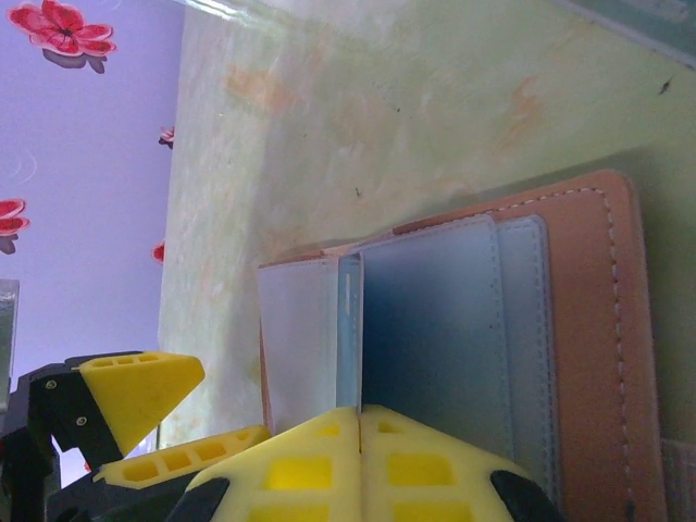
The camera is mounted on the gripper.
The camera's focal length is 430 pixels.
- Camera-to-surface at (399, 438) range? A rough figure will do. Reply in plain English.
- Maybe 8 cm.
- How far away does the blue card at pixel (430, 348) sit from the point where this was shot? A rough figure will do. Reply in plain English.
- It's 10 cm away.
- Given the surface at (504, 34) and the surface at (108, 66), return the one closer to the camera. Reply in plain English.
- Going with the surface at (504, 34).
